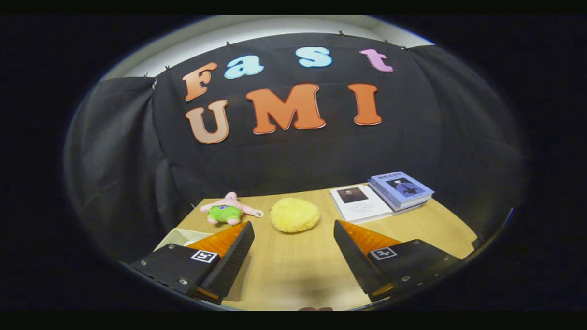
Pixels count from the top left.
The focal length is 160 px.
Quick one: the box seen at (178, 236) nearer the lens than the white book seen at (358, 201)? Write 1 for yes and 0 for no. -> 1
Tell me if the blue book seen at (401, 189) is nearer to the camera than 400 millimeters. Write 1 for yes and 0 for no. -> 0
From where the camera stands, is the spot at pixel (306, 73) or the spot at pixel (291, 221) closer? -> The spot at pixel (291, 221)
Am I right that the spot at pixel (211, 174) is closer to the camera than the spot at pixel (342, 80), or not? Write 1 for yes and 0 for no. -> 0
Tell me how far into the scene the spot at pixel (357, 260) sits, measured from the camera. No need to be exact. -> 84 millimeters
